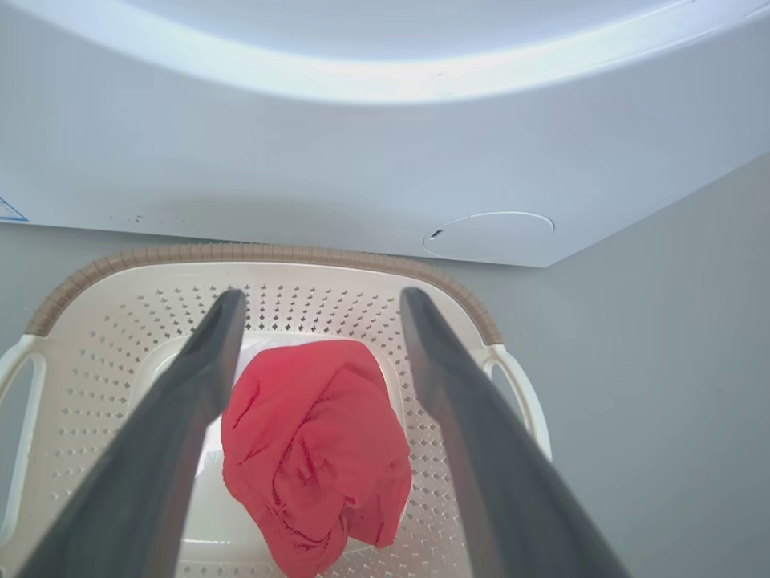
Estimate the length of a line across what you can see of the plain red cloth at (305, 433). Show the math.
Actual span ≈ 16.2 cm
Opposite edges: (274, 348), (346, 542)
Span in pixels = √((346 - 274)² + (542 - 348)²) = 207 px
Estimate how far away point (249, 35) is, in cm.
19.6
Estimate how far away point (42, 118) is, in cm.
23.0
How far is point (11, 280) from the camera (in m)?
0.37
